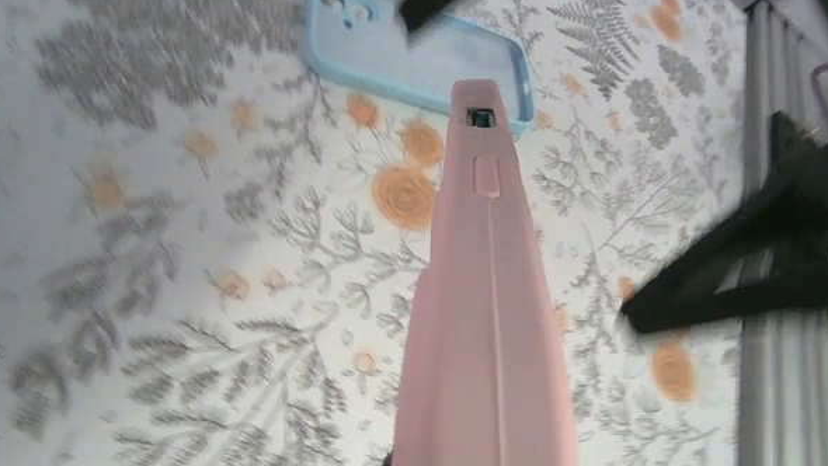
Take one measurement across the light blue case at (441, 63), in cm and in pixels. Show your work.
Actual span: about 15.6 cm
Edge pixels: (306, 13), (532, 98)
Span in the image = sqrt((532 - 306)^2 + (98 - 13)^2) = 241 px
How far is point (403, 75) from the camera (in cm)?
36.2
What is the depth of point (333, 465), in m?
0.25
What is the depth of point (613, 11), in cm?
53.8
